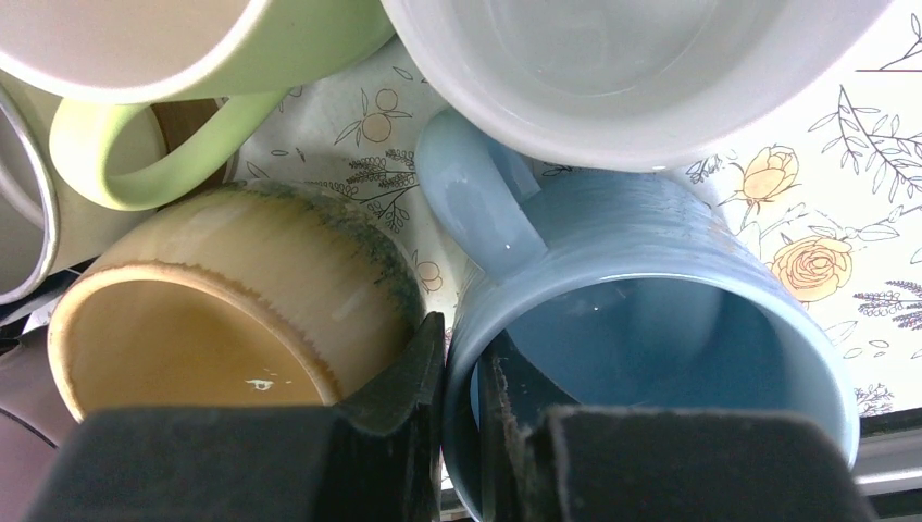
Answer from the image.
The tan mug seen at (248, 305), relative to the gripper: left side or right side? -> For the tan mug seen at (248, 305), it's left.
I'm aiming for the light blue mug seen at (638, 305): left or right from here? -> I'd say right.
